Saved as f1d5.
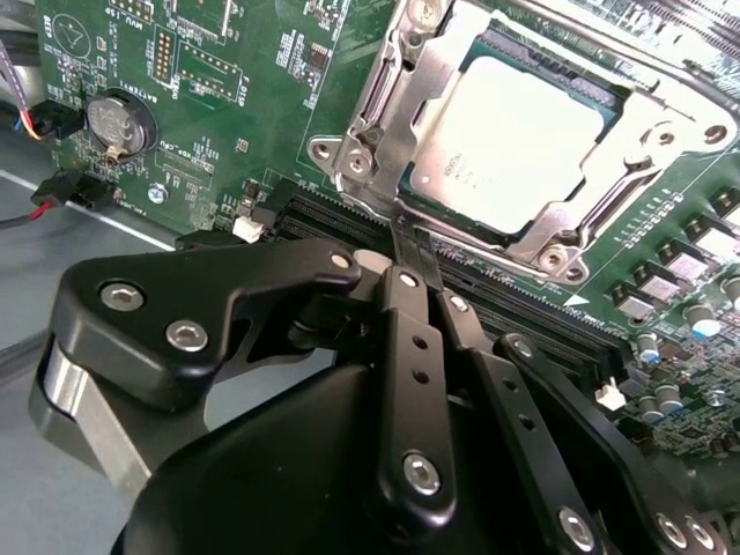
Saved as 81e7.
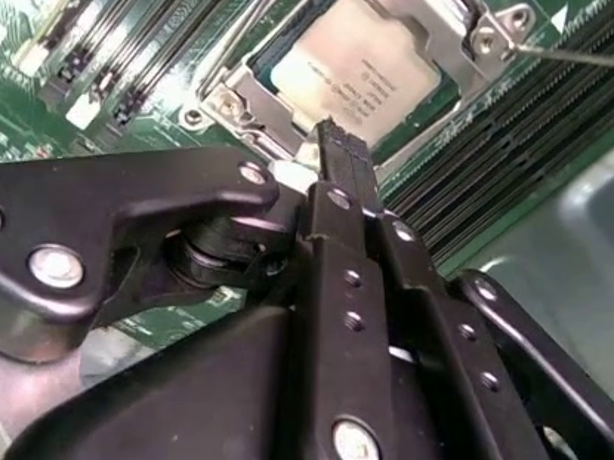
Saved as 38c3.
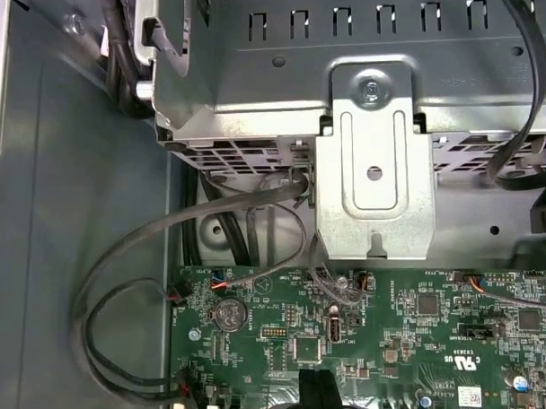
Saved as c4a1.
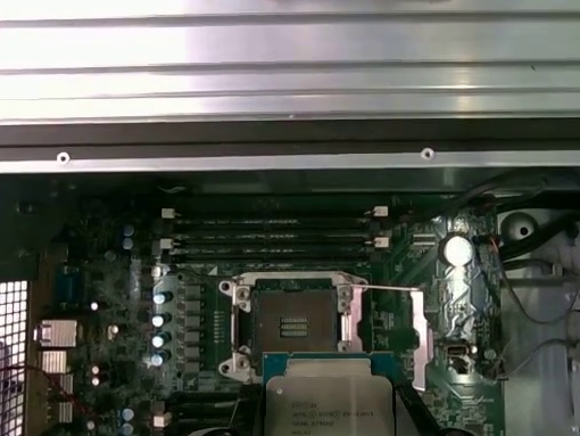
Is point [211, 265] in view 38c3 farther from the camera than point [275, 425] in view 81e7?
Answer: yes
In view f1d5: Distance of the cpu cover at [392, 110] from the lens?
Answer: approx. 12.6 cm
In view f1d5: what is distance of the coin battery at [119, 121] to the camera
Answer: approx. 14.8 cm
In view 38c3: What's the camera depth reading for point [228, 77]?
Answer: approx. 15.8 cm
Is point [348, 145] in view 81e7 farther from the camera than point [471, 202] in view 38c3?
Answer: no
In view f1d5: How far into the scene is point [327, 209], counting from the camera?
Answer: approx. 15.4 cm
